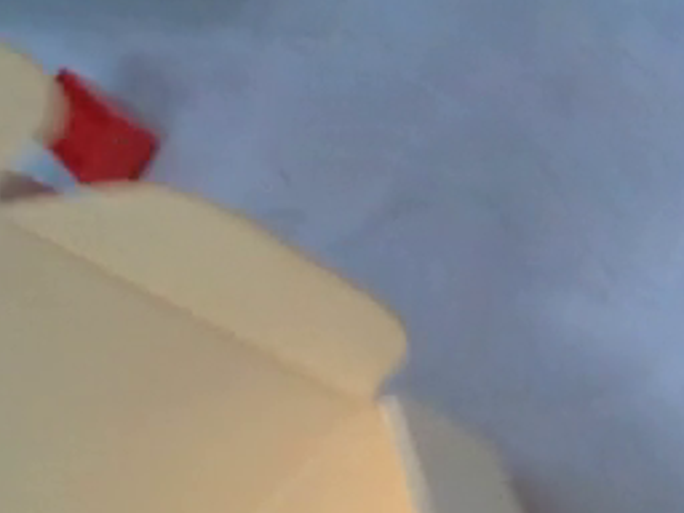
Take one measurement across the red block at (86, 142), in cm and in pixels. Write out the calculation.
Physical size ≈ 3.5 cm
Edge pixels: (66, 170), (115, 103)
Size in pixels = √((115 − 66)² + (170 − 103)²) = 83 px
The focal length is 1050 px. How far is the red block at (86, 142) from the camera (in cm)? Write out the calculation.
Distance from the camera = focal length × physical size / size in pixels = 1050 × 3.5 / 83 = 44.3 cm
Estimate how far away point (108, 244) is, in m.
0.205
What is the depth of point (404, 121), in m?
0.352
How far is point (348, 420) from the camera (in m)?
0.251
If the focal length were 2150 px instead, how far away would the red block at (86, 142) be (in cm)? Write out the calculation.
Distance from the camera = focal length × physical size / size in pixels = 2150 × 3.5 / 83 = 90.7 cm
